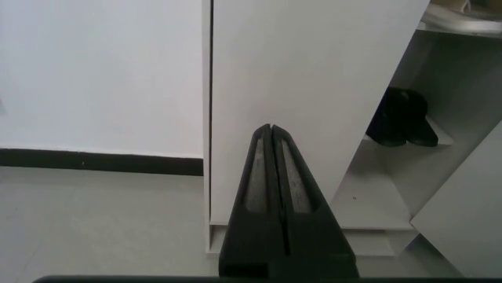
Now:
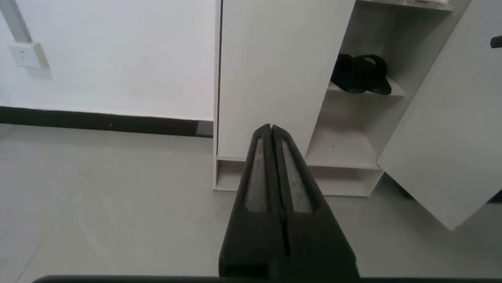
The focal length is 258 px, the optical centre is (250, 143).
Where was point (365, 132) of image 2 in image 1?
[392, 176]
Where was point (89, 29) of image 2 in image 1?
[47, 54]
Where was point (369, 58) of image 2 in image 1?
[403, 91]
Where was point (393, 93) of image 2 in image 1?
[439, 143]
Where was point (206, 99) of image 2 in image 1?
[198, 135]
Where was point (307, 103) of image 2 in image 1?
[330, 165]
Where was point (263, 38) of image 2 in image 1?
[272, 88]
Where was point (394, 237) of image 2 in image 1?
out of view
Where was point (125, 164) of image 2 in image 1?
[98, 217]
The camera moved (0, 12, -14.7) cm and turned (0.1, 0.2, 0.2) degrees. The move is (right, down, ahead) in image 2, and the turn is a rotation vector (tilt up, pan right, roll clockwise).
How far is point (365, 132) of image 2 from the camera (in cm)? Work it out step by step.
Same point in image 1: (392, 176)
Lens distortion: small
Corrected for the turn = (392, 176) rotated by (-0.1, -0.2, -0.2) degrees = (391, 176)
Disparity in y = 176 − 132 = 44 px
Pixels from centre = 176 − 143 = 33 px
Depth = (focal length × move down − pixels from centre × move ahead) / disparity = (258 × 12 − 33 × (-14.7)) / 44 = (3096 − (-485.1)) / 44 = 3581.1 / 44 = 81.4 cm
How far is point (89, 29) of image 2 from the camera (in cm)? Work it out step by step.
Same point in image 1: (47, 54)
Lens distortion: small
Corrected for the turn = (47, 54) rotated by (-0.1, -0.2, -0.2) degrees = (45, 55)
Disparity in x = 45 − 89 = -44 px
Pixels from centre = 45 − 250 = -205 px
Depth = (focal length × move right − pixels from centre × move ahead) / disparity = (258 × 0 − (-205) × (-14.7)) / (-44) = (0 − 3013.5) / (-44) = -3013.5 / (-44) = 68.5 cm
